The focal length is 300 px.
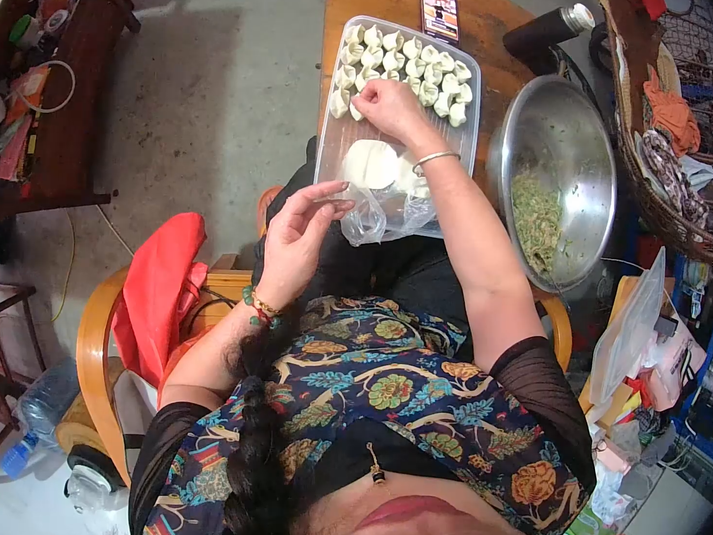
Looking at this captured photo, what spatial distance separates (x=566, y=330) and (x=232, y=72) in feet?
4.148

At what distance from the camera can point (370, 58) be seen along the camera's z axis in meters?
0.383

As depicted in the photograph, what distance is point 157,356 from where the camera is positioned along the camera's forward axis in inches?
18.08

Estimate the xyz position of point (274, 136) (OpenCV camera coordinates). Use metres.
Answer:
(-0.256, -0.419, 0.872)

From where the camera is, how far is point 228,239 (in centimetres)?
91.0

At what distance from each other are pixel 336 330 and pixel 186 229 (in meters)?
0.420

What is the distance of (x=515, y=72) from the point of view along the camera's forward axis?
0.491 meters

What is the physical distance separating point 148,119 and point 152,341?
2.479 feet

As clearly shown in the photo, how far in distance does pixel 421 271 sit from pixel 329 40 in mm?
480

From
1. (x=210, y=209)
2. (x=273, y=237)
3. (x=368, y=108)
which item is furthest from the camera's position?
(x=210, y=209)

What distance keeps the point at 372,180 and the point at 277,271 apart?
215mm

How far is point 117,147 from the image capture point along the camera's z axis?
2.349 feet

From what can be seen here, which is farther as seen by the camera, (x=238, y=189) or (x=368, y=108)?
(x=238, y=189)

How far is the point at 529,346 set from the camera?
10.36 inches

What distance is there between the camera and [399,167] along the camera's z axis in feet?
1.433

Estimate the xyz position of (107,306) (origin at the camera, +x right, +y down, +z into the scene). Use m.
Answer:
(-0.451, 0.076, 0.404)

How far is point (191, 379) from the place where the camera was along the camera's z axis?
1.036 feet

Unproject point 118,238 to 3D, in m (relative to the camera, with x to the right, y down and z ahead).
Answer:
(-0.818, -0.096, 0.796)

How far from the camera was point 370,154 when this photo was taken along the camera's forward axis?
42.0 cm

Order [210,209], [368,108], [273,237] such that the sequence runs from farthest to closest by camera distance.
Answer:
[210,209], [368,108], [273,237]

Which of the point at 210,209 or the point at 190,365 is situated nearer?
the point at 190,365

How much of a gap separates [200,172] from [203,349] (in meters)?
0.712
